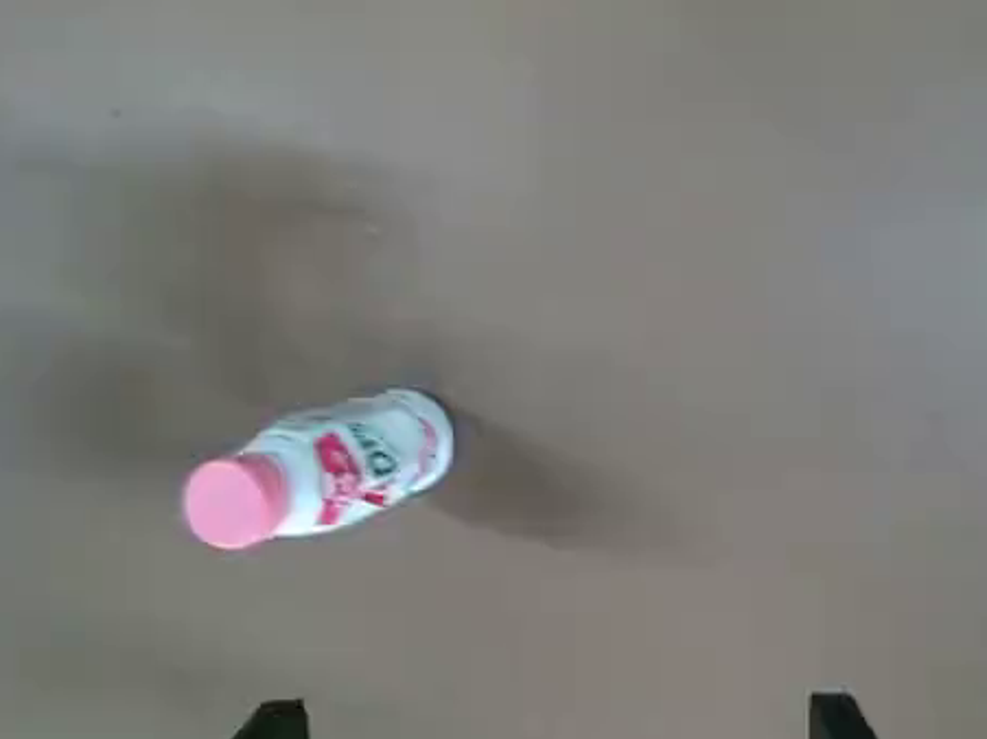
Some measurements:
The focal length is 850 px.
Hey, how wide's the bottle?
[A] 6.0 centimetres
[B] 12.4 centimetres
Answer: A
